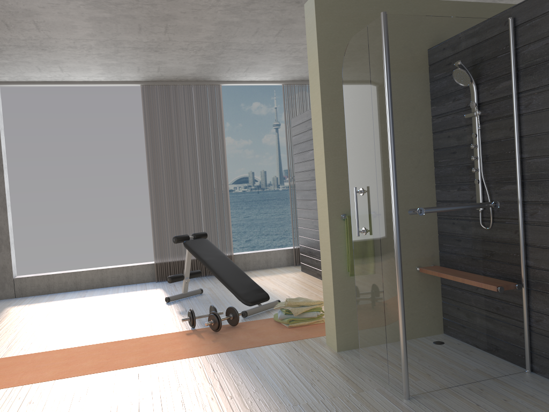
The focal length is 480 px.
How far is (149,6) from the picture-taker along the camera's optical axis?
3950 mm

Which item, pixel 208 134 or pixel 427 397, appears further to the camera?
pixel 208 134

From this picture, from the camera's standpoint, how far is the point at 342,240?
11.1 feet

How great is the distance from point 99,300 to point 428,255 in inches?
171

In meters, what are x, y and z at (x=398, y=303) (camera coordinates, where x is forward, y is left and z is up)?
(2.57, -0.67, -0.53)

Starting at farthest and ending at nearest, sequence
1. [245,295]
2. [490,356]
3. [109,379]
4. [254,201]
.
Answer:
[254,201], [245,295], [109,379], [490,356]

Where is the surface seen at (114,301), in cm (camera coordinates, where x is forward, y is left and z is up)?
(558, 188, -112)

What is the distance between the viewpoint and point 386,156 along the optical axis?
257 cm

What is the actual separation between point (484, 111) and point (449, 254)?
0.83 meters

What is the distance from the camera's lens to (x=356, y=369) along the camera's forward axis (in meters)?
3.04

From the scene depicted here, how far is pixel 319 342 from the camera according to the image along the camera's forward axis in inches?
142

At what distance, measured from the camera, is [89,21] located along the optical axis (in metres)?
4.18

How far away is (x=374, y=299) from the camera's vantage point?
9.28 feet

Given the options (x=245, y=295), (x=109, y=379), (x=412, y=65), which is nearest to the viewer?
(x=412, y=65)

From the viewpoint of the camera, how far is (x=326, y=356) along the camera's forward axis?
3307 millimetres

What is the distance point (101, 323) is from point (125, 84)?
3.33 m

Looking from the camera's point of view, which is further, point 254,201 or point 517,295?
point 254,201

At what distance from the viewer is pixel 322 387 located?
281 cm

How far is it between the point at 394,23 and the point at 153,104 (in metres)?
4.70

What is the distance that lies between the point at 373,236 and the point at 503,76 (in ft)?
3.84

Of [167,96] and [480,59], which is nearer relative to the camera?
[480,59]

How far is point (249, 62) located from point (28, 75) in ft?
8.85

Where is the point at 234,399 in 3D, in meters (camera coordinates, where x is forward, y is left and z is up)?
(2.73, 0.23, -1.11)
